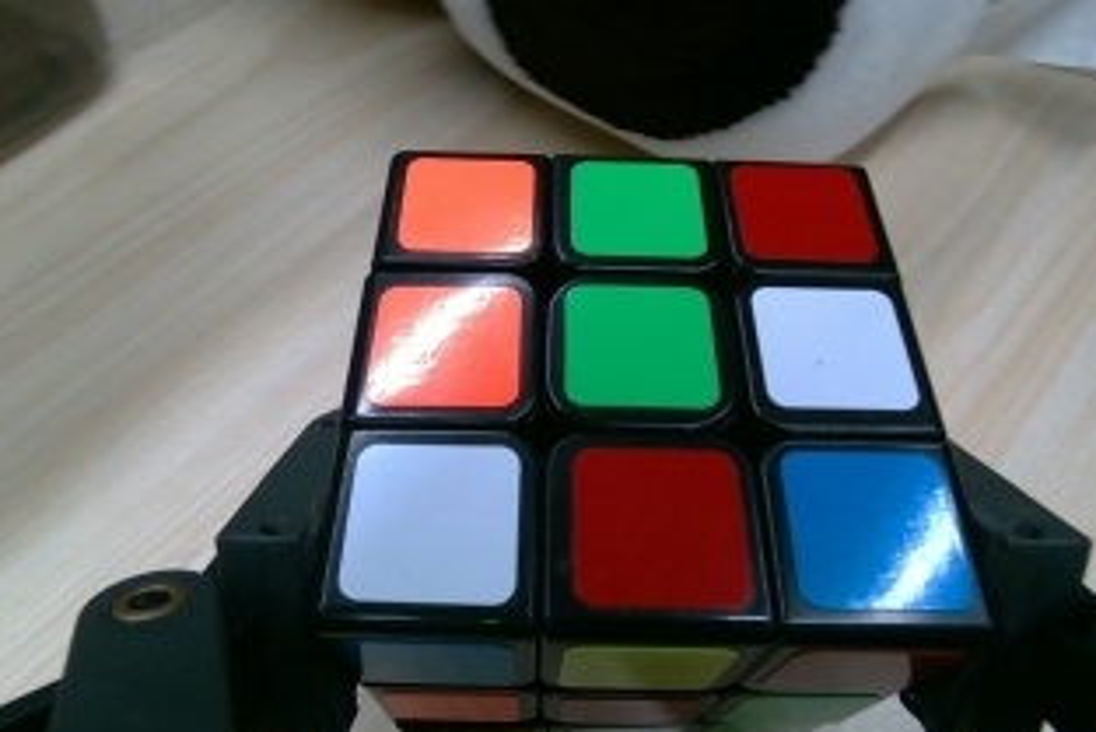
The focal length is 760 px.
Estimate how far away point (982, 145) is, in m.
0.197
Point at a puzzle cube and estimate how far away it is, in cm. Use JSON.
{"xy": [639, 394], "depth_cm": 7.3}
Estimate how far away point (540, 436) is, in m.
0.073
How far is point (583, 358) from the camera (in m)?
0.075
